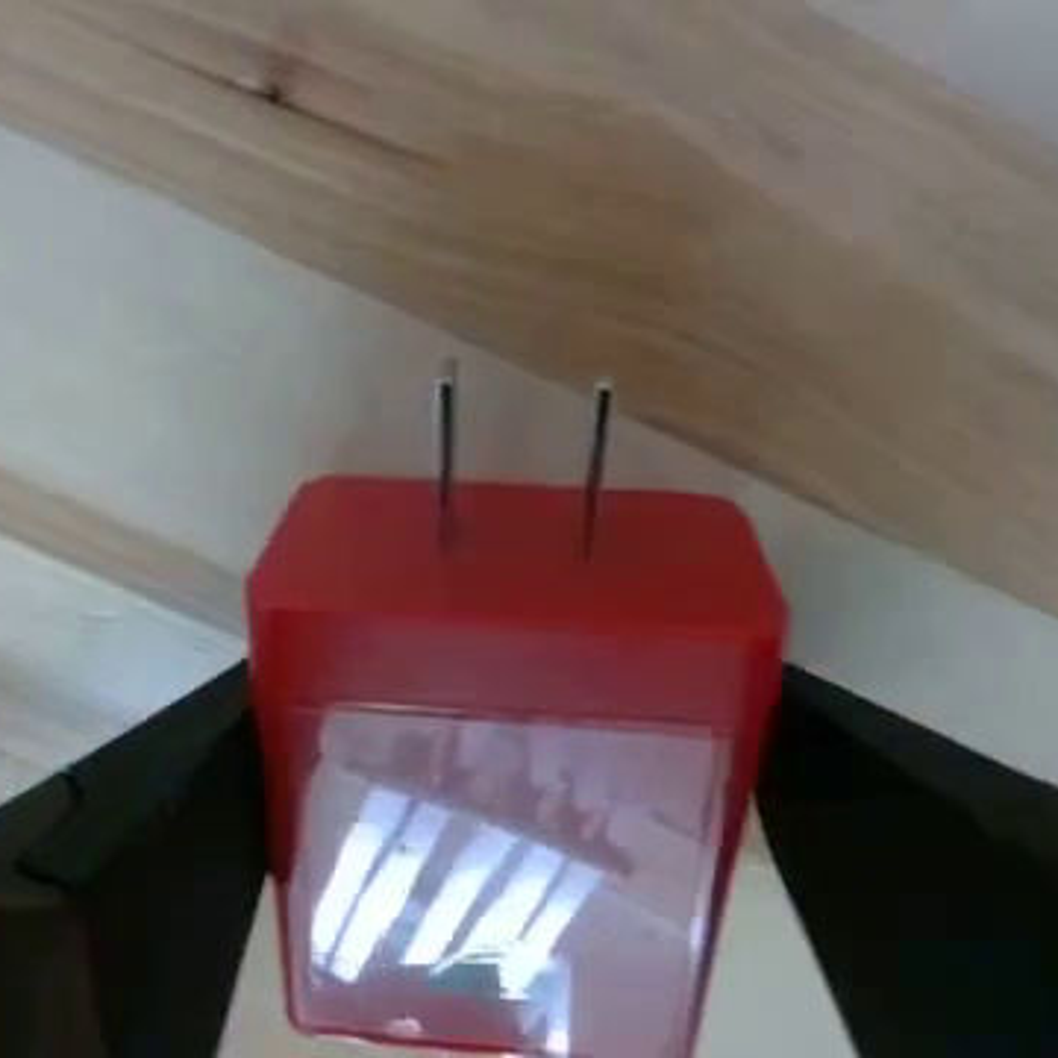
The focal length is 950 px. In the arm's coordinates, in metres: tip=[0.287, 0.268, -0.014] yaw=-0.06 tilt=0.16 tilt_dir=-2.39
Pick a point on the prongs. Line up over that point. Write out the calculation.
Prongs: pixel (445, 465)
Where the gripper would land: (520, 693)
Offset right in the image ≈ -0.009 m
Offset up in the image ≈ 0.030 m
Image right, in the arm's axes = (cos(yaw), sin(yaw)) = (cos(-0.06), sin(-0.06)) = (0.998, -0.060)
Image up, in the arm's axes = (-sin(yaw), cos(yaw)) = (0.060, 0.998)
Move = offset right × image right + offset up × image up = -0.009 × (0.998, -0.060) + 0.030 × (0.060, 0.998) = (-0.007, 0.030) m
New position = tip + move = (0.287, 0.268) + (-0.007, 0.030) = (0.280, 0.298) m
Length of the move = √((-0.007)² + 0.030²) = 0.031 m
Lined up already (within 0.02 m)? 0.031 ≥ 0.02, so no
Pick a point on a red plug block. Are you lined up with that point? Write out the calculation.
Red plug block: pixel (512, 733)
Where the gripper would land: (520, 693)
Offset right in the image ≈ -0.001 m
Offset up in the image ≈ 0.013 m (measured in the arm's xy plane; from this camera angle, the point appears below the landing spot)
Image right, in the arm's axes = (cos(yaw), sin(yaw)) = (cos(-0.06), sin(-0.06)) = (0.998, -0.060)
Image up, in the arm's axes = (-sin(yaw), cos(yaw)) = (0.060, 0.998)
Move = offset right × image right + offset up × image up = -0.001 × (0.998, -0.060) + 0.013 × (0.060, 0.998) = (0.000, 0.013) m
New position = tip + move = (0.287, 0.268) + (0.000, 0.013) = (0.287, 0.281) m
Length of the move = √(0.000² + 0.013²) = 0.013 m
Lined up (within 0.02 m)? 0.013 < 0.02, so yes
